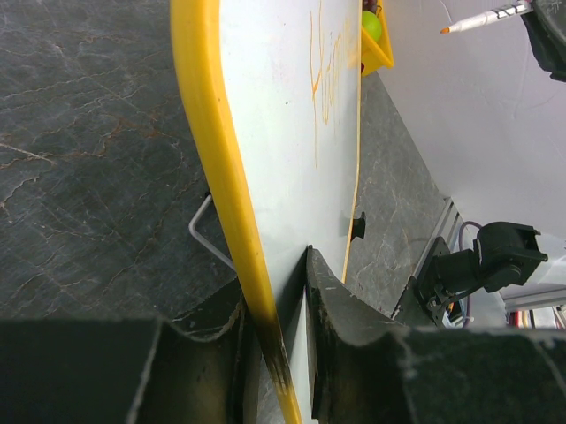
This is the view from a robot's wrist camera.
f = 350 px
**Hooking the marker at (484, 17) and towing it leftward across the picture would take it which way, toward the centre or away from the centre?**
toward the centre

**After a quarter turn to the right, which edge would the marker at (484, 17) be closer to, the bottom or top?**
bottom

